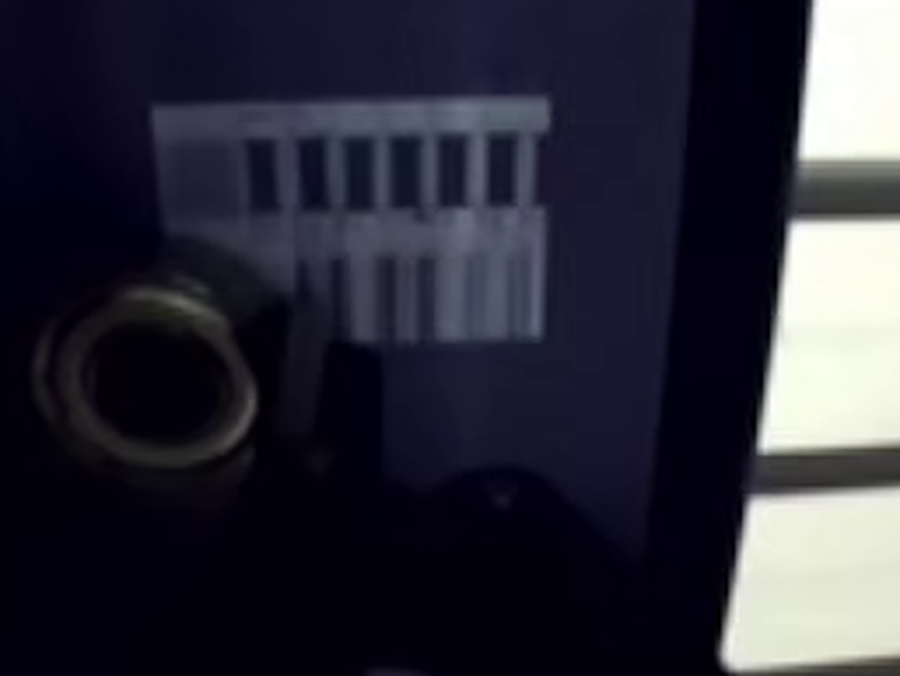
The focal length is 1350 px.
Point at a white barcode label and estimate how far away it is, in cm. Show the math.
Location: (369, 194)
Edges: (162, 220), (544, 220)
Size in the image = 544 − 162 = 382 px
Physical size ≈ 5.0 cm
Depth = focal length × physical size ÷ size in the image = 1350 × 5.0 ÷ 382 = 17.7 cm
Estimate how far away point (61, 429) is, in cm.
17.8
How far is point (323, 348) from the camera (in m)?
0.176
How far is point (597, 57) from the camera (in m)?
0.165
